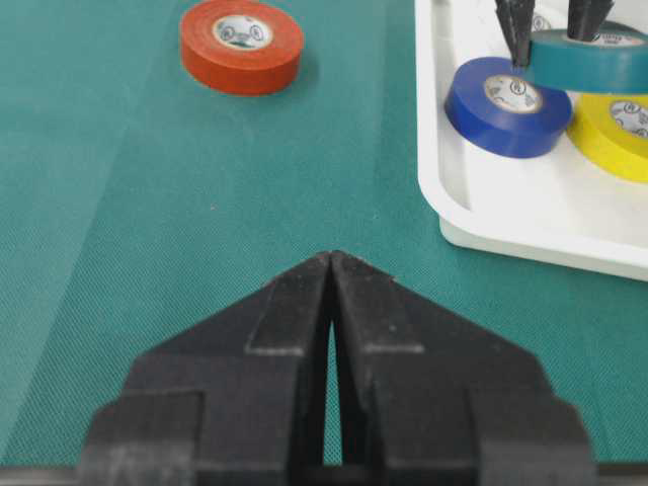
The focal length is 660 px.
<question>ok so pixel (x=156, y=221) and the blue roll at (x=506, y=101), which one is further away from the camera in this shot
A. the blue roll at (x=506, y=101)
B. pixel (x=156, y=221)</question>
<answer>A.</answer>
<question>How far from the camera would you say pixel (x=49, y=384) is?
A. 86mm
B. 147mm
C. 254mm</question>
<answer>C.</answer>
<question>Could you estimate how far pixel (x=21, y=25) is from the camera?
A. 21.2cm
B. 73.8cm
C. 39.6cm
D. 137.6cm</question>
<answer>C.</answer>
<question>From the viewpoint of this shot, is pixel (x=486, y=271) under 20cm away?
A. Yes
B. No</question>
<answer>B.</answer>
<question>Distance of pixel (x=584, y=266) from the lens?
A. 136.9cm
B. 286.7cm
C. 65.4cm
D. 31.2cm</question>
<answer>D.</answer>
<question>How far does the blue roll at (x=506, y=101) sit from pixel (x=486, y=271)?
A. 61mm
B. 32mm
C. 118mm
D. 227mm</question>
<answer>C.</answer>
